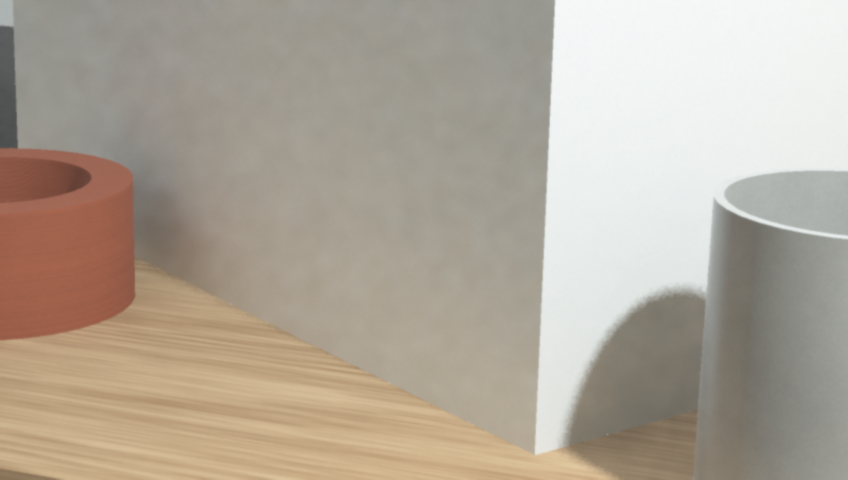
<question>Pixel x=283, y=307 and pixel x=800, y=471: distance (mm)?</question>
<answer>Around 246 millimeters</answer>
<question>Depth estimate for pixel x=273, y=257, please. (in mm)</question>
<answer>Around 678 millimeters</answer>
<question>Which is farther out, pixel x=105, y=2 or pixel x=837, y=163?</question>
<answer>Pixel x=105, y=2</answer>
